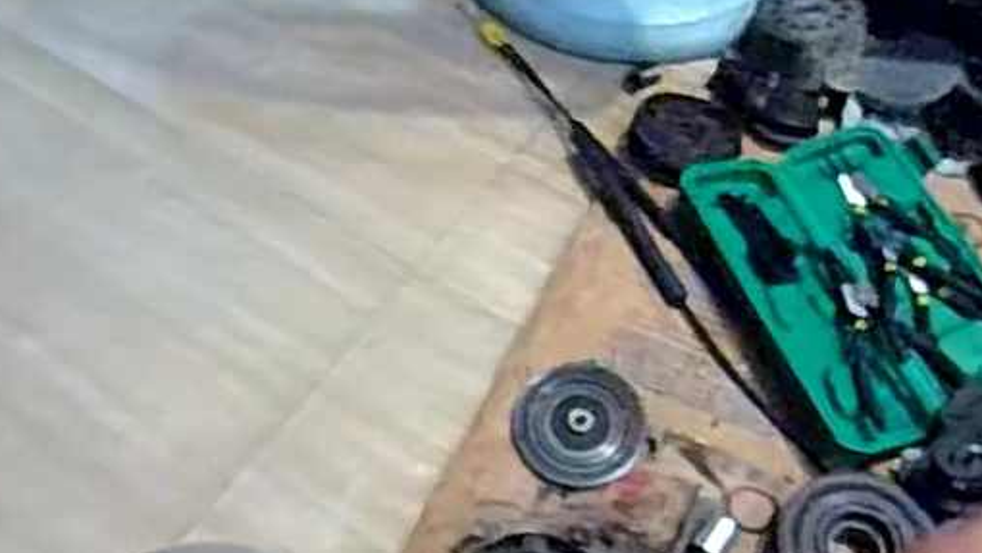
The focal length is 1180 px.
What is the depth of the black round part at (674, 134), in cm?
109.8
